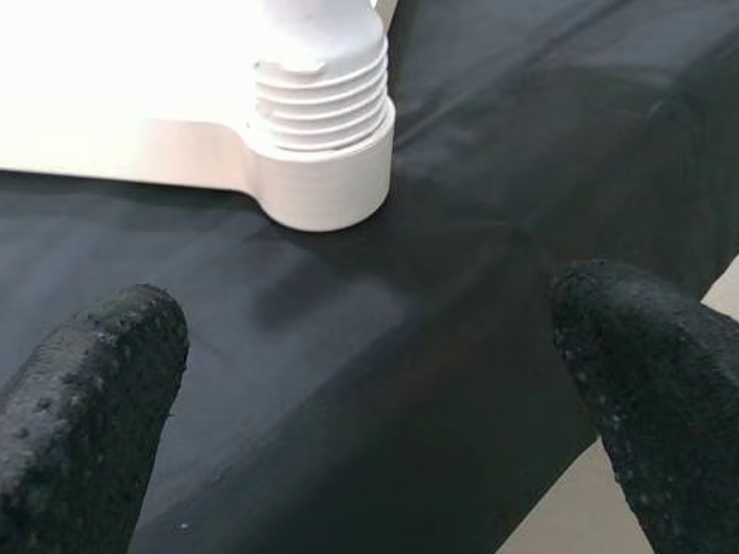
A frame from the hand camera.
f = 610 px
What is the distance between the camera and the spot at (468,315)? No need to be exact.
around 21 centimetres

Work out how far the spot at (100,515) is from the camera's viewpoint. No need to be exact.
around 7 centimetres

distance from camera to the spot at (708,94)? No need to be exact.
around 30 centimetres

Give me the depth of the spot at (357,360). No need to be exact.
around 20 centimetres

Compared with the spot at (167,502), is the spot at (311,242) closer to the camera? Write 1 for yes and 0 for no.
0

